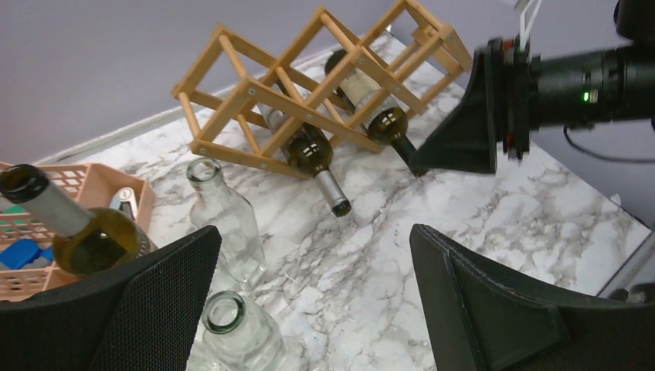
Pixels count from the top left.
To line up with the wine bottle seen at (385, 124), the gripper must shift right.
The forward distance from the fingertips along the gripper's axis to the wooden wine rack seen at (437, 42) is 39.4 cm.
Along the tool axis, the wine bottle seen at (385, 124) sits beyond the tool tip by 36.0 cm.
